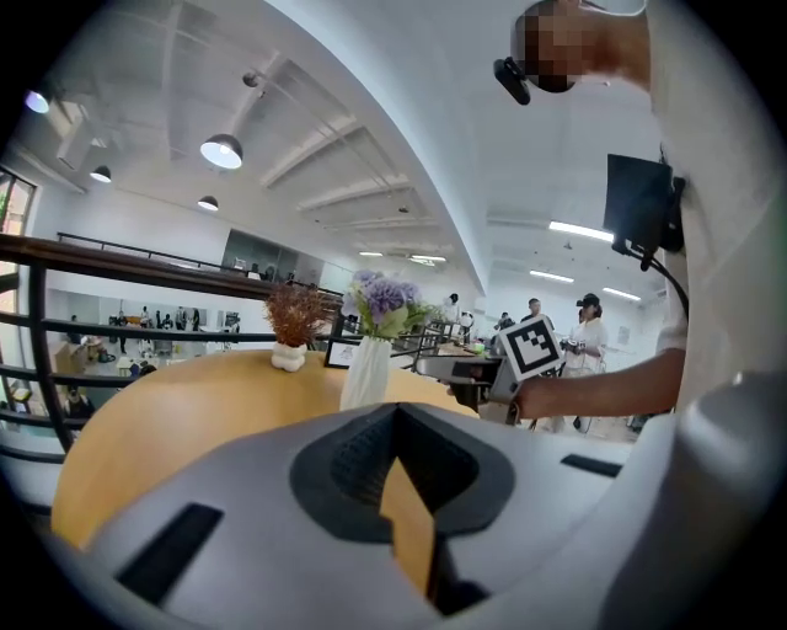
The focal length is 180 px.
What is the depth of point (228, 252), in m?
3.73
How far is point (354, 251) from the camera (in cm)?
628.4
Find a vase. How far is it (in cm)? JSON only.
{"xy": [365, 374], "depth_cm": 27.6}
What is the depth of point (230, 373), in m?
0.38
